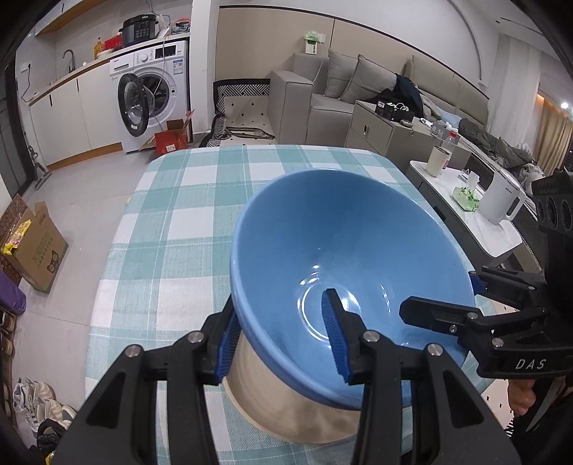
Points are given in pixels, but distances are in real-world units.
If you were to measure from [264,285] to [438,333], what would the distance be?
0.131m

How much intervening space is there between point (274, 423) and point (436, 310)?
0.176 m

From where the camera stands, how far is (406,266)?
6.73 inches

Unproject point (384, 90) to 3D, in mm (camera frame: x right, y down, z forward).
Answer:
(825, -1220, 1379)

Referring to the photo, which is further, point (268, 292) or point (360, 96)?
point (360, 96)

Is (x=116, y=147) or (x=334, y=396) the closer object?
(x=334, y=396)

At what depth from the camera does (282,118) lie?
1314 millimetres

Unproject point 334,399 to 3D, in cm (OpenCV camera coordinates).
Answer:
(1.9, 6.0, 6.4)

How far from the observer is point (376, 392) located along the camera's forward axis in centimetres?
5.0

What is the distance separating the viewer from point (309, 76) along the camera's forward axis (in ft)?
5.141

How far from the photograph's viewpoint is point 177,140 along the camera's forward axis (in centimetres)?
120.5

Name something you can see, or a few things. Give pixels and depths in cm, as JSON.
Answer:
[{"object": "blue bowl", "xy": [344, 258], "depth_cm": 19.1}]

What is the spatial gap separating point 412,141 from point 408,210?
0.988 metres

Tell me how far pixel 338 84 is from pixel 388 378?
6.671 feet

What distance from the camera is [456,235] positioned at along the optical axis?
65.0 cm

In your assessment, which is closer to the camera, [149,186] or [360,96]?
[149,186]

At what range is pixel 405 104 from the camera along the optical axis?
4.511 ft

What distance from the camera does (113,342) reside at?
0.193m
